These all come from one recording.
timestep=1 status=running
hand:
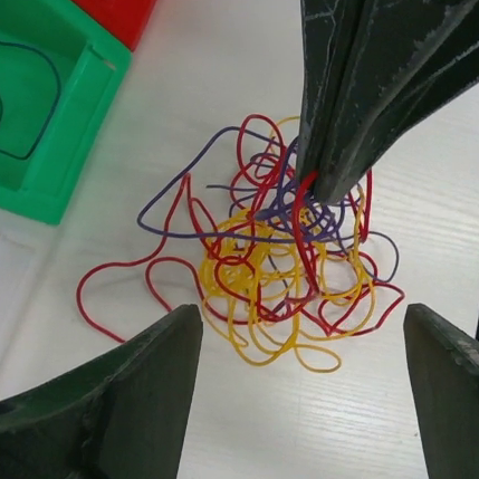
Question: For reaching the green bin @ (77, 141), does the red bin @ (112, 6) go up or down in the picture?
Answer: down

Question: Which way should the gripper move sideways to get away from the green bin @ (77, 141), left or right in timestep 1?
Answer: right

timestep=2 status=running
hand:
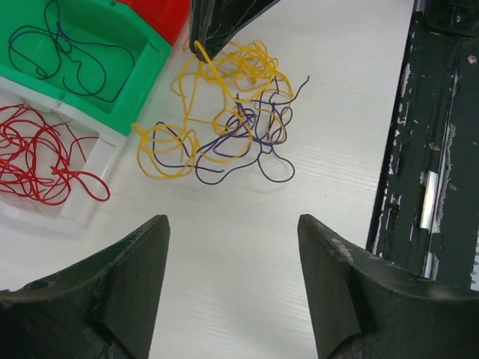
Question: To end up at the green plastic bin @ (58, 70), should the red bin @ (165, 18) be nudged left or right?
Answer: left

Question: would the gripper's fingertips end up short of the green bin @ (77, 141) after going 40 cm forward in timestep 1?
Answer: no

